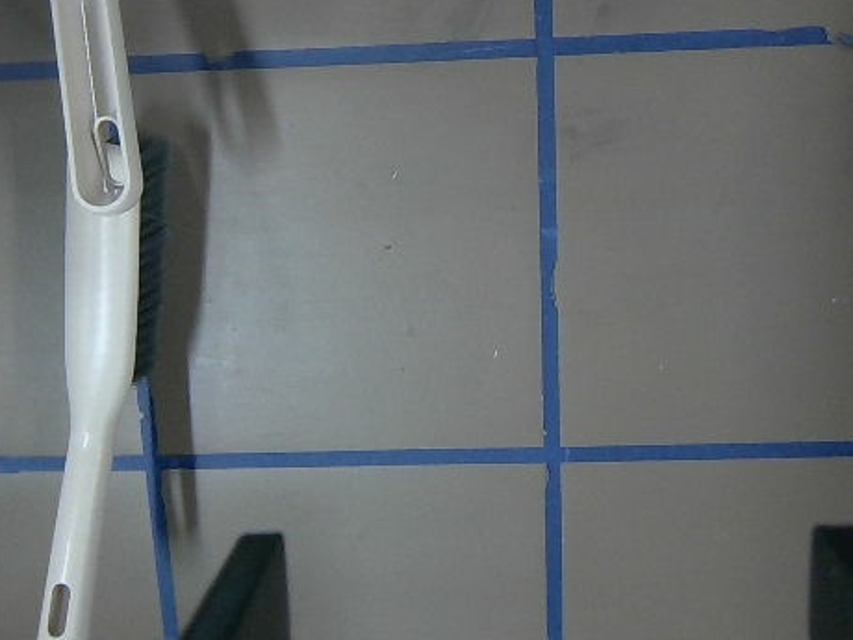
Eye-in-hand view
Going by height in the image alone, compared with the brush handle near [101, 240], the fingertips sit lower.
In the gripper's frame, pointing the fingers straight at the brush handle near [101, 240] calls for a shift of 21.1 cm to the left and 2.9 cm up.
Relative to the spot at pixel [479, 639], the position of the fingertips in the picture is higher.
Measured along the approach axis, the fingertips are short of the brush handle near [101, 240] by 28.5 cm.
